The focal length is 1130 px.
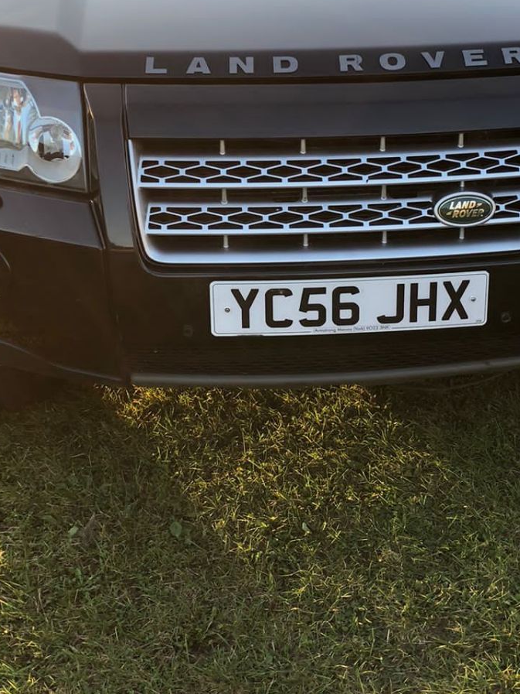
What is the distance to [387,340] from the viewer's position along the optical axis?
7.86 ft

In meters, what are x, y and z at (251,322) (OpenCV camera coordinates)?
(-0.02, -0.05, 2.35)

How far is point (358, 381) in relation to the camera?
2.45m

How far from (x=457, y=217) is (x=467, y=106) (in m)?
0.23

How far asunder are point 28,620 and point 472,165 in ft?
4.28

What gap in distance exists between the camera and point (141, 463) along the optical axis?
2883mm

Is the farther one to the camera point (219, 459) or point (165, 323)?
point (219, 459)

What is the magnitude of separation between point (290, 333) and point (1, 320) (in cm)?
64

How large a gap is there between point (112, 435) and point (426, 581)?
964mm

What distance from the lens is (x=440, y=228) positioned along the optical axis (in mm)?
2307

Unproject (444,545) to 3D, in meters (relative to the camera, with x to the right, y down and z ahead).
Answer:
(0.42, 0.44, 2.56)

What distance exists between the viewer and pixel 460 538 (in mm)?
2583

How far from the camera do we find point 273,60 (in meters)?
2.23

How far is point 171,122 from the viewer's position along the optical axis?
222 centimetres

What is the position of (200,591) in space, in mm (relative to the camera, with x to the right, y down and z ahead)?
(-124, 516, 2453)

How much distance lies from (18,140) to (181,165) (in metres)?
0.36

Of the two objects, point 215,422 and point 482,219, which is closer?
point 482,219

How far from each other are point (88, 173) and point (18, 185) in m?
0.17

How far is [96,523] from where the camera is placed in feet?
8.77

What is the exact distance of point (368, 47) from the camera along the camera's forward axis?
2.24 m

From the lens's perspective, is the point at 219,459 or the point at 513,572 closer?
the point at 513,572
